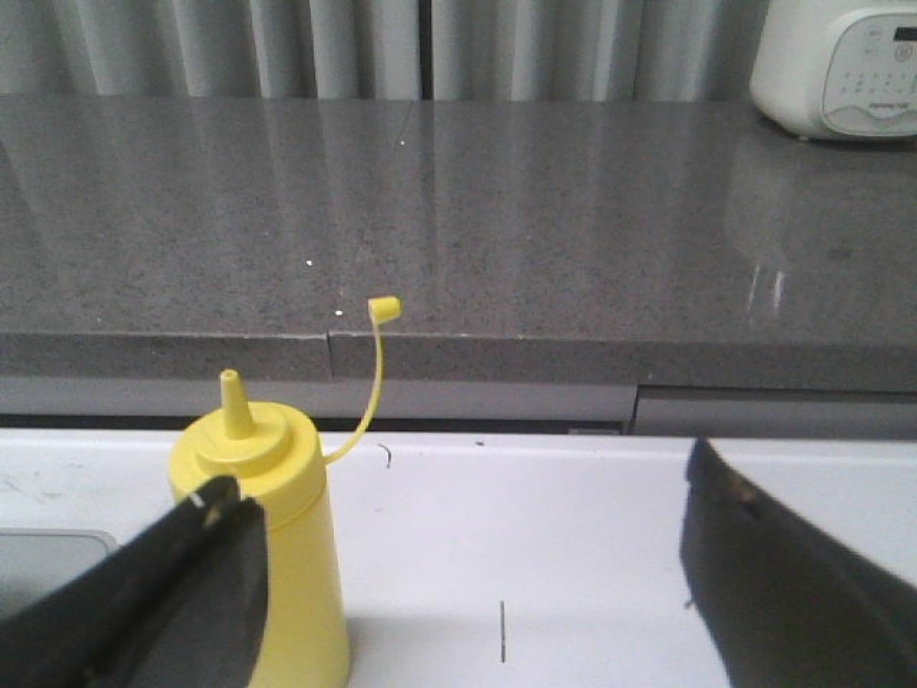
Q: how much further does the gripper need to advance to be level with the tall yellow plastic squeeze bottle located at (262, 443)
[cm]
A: 15.0 centimetres
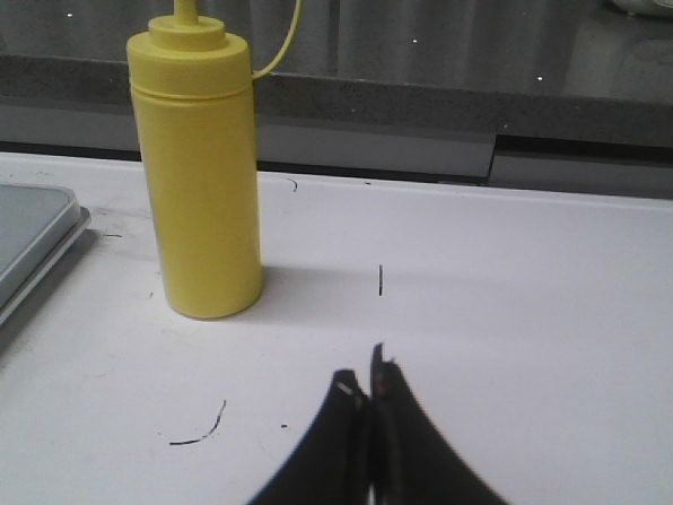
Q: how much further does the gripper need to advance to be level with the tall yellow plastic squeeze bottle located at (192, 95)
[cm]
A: 18.4 centimetres
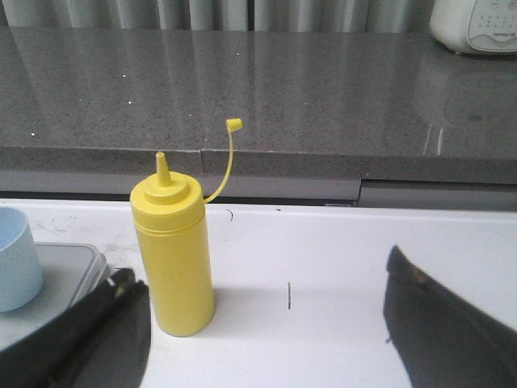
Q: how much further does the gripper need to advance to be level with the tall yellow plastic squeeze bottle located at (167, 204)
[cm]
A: 20.0 centimetres
